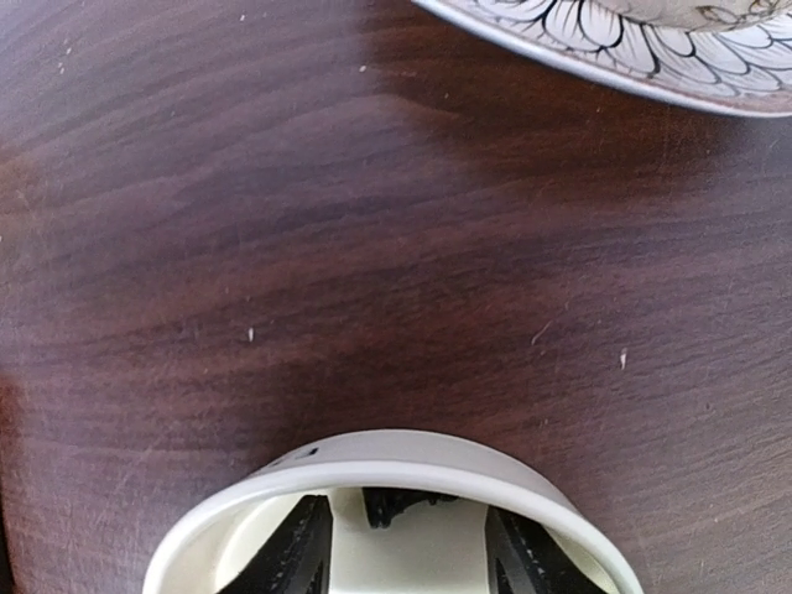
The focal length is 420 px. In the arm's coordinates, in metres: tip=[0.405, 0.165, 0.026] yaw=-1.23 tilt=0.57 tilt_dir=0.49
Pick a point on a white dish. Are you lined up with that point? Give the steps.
White dish: pixel (735, 73)
Where the gripper would land: (413, 501)
Offset right in the image ~ 0.112 m
Offset up in the image ~ 0.126 m
Image right, in the arm's axes = (cos(yaw), sin(yaw)) = (cos(-1.23), sin(-1.23)) = (0.334, -0.942)
Image up, in the arm's axes = (-sin(yaw), cos(yaw)) = (0.942, 0.334)
Move = offset right * image right + offset up * image up = 0.112 * (0.334, -0.942) + 0.126 * (0.942, 0.334) = (0.156, -0.063) m
Target = tip + move = (0.405, 0.165) + (0.156, -0.063) = (0.561, 0.102) m
Length of the move = sqrt(0.156**2 + (-0.063)**2) = 0.168 m
Lined up (within 0.02 m)? 0.168 >= 0.02, so no
